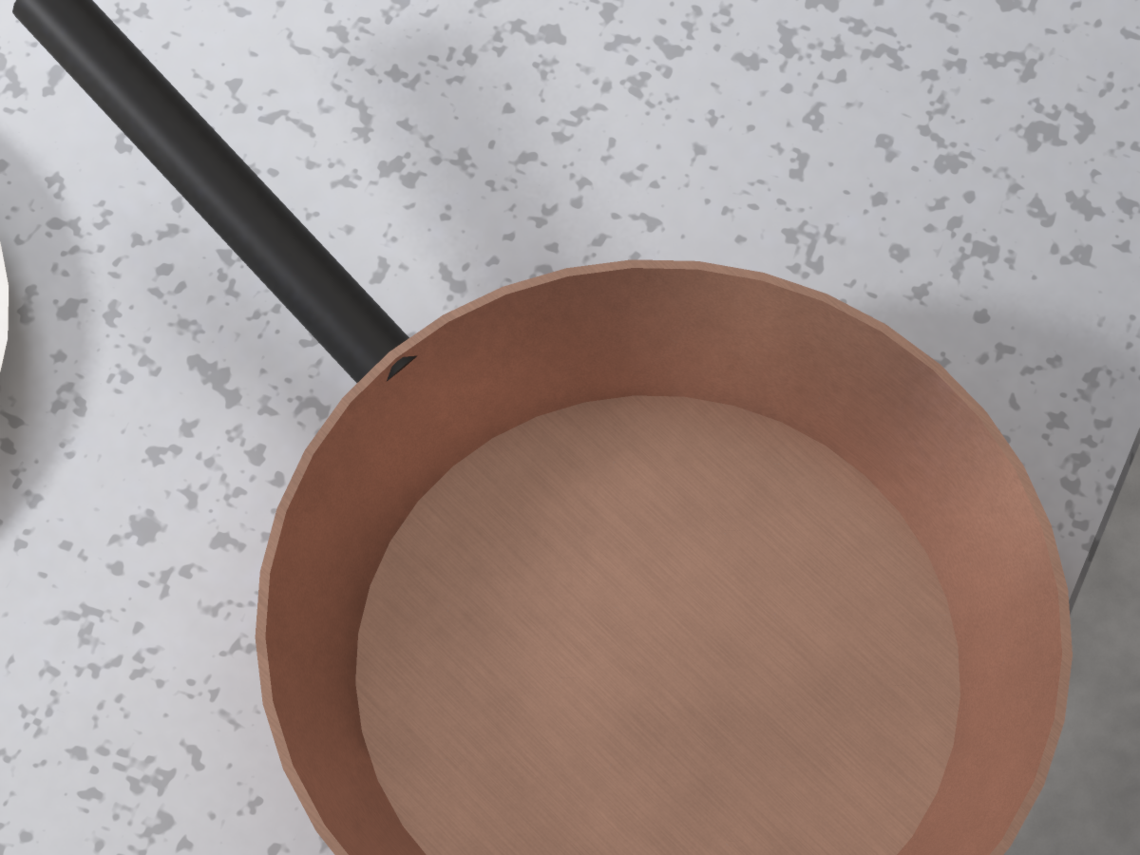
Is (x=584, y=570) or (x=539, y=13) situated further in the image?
(x=539, y=13)

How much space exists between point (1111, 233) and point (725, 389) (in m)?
0.147

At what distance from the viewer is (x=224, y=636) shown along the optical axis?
84.4 centimetres

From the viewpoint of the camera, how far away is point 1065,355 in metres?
0.892

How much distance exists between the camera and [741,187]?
3.016 ft

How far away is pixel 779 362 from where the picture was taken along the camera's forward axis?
0.865 meters

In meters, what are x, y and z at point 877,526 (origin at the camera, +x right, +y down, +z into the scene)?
(0.097, 0.031, 0.860)

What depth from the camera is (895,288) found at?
90.3 centimetres

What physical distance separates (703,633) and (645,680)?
2.4cm

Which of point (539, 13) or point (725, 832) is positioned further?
point (539, 13)

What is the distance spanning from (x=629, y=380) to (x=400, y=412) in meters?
0.079

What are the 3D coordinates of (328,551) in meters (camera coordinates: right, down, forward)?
(-0.074, 0.038, 0.831)

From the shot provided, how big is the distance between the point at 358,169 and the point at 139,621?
0.176 m

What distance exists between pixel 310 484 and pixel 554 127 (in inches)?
6.93

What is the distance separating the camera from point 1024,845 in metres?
1.766

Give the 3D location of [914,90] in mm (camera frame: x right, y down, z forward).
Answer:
(119, -116, 937)

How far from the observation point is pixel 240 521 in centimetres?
86.2

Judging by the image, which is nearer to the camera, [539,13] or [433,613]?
[433,613]

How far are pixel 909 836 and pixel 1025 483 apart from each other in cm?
11.2

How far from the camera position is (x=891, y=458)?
33.80 inches

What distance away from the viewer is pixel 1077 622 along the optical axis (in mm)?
1836
